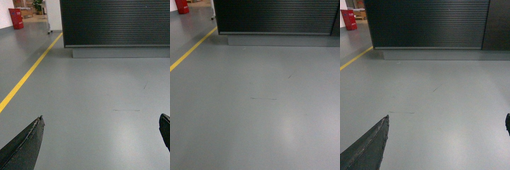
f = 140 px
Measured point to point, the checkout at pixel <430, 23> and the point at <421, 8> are 17 cm apart.
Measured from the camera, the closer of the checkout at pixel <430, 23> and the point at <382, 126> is the point at <382, 126>.
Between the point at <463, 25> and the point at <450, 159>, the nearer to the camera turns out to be the point at <450, 159>.
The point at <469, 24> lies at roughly 155 cm from the camera.
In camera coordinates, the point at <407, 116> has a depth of 95 cm.
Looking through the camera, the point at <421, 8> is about 152 cm away.
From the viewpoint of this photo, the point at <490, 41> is 160 cm away.
